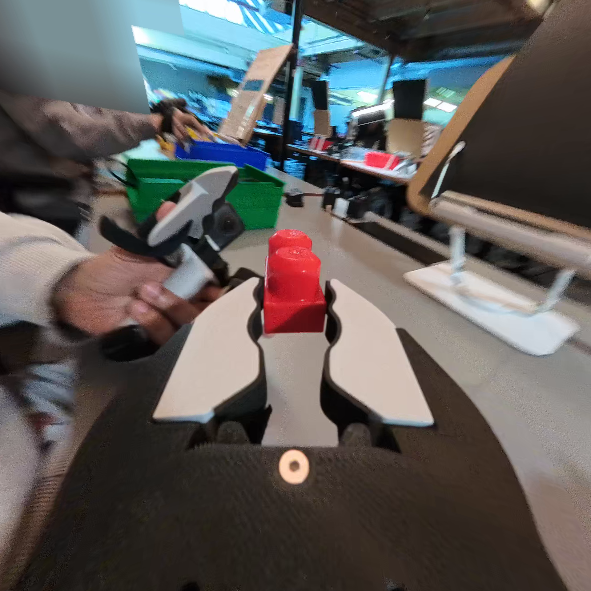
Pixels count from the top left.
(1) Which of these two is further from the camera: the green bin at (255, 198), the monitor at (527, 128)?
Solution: the green bin
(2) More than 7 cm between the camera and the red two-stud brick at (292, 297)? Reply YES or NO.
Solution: YES
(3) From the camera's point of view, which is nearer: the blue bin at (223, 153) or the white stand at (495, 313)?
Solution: the white stand
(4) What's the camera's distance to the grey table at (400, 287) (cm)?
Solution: about 43.5 cm
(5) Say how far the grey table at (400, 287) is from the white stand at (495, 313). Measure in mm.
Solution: about 148 mm
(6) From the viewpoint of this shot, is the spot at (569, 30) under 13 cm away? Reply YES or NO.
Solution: NO
